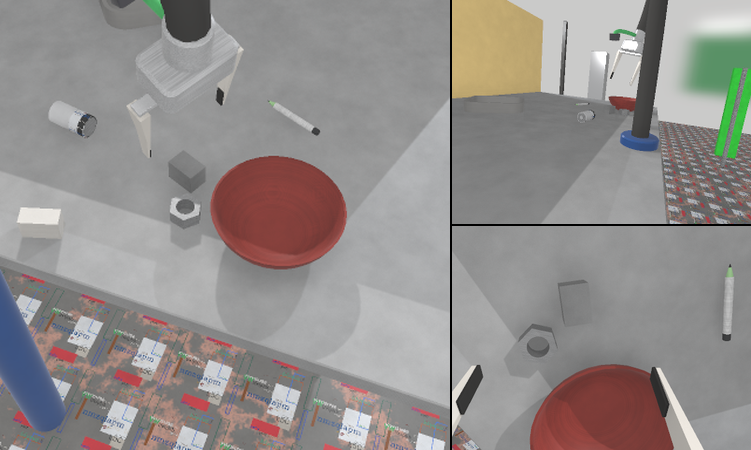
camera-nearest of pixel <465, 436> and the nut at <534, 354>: nut at <534, 354>
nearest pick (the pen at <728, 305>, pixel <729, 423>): pen at <728, 305>
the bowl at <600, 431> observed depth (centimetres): 34
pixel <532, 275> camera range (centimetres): 26
